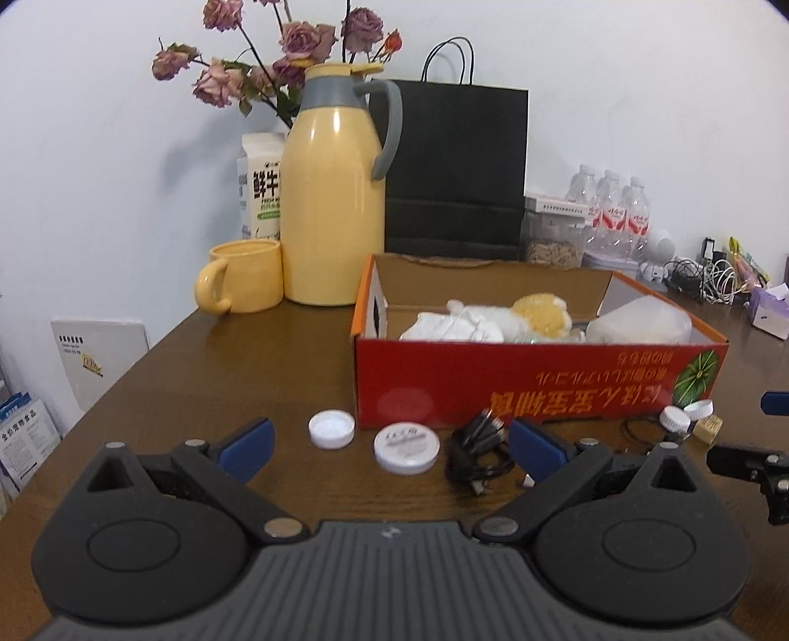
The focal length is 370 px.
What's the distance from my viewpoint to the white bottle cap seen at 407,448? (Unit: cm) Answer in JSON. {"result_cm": 21.7}
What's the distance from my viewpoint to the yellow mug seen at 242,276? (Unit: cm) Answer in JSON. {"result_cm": 41.5}
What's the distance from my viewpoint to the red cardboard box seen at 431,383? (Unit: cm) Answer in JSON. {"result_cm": 22.7}
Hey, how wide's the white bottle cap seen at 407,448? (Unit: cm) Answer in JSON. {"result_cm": 4.0}
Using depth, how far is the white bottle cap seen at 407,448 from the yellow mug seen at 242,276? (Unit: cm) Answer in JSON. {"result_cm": 30.5}
